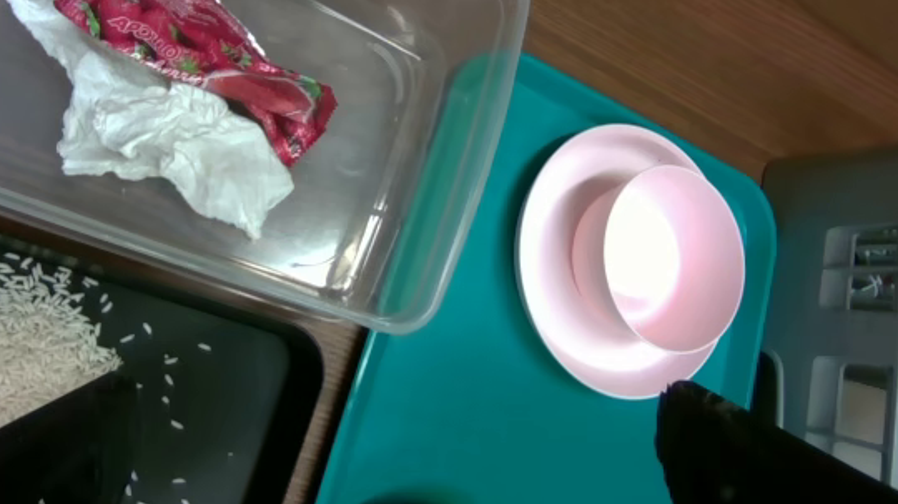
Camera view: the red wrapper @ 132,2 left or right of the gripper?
The answer is left.
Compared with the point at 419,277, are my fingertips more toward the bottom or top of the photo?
The fingertips are closer to the bottom edge than the point at 419,277.
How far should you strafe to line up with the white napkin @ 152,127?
About 11.8 centimeters to the left, I think.
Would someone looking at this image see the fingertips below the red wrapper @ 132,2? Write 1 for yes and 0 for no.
1.
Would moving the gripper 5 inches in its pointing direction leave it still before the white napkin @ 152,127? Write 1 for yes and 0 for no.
1
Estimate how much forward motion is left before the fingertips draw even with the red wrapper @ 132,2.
Still 19.5 centimeters.
